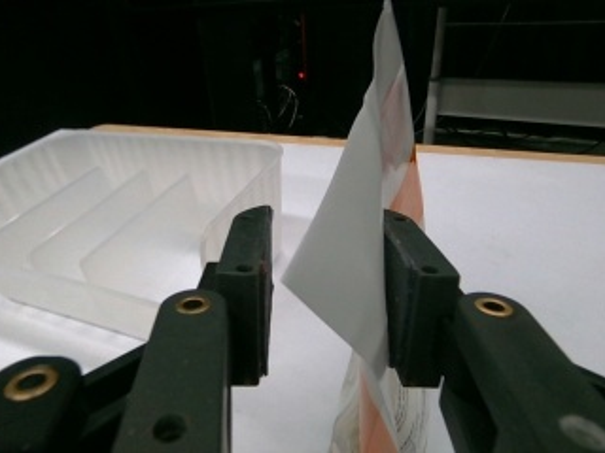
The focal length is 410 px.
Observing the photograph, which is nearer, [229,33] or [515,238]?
[515,238]

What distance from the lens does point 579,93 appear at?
57.41 inches

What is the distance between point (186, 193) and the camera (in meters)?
0.338

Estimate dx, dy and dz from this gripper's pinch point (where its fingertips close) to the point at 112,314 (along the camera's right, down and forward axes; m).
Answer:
(-0.126, 0.048, 0.145)

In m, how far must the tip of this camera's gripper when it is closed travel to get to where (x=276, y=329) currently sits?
0.175

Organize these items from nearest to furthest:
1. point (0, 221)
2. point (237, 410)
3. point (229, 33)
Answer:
1. point (237, 410)
2. point (0, 221)
3. point (229, 33)

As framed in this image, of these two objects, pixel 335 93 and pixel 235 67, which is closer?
pixel 235 67

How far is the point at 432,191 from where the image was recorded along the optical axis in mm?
402

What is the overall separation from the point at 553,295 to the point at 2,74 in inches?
51.21

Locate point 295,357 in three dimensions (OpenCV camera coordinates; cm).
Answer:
(-0.4, 8.2, 25.6)

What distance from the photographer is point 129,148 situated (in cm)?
35.4

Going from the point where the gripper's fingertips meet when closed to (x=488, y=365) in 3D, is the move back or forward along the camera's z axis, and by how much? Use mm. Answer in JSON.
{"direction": "back", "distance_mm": 53}

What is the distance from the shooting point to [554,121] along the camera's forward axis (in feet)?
5.034

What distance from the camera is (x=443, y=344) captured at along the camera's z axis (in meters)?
0.080

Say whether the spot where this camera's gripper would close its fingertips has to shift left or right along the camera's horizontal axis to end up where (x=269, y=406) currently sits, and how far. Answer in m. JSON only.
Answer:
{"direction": "left", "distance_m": 0.022}

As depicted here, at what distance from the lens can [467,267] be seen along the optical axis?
0.311 metres

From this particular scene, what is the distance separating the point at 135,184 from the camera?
13.43 inches

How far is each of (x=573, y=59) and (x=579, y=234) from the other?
1.506 m

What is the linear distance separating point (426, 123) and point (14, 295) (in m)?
1.584

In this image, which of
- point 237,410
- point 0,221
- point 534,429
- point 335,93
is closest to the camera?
point 534,429

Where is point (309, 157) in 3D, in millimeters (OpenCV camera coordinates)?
(7, -82, 487)

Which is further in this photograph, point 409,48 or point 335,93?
point 335,93

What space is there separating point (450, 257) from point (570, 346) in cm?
9.7

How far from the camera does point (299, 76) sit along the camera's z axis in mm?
2066

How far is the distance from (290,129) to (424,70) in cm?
68.1

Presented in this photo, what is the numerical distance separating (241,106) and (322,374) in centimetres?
153.0

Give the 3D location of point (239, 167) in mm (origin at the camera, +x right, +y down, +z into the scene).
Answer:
(-51, -47, 325)
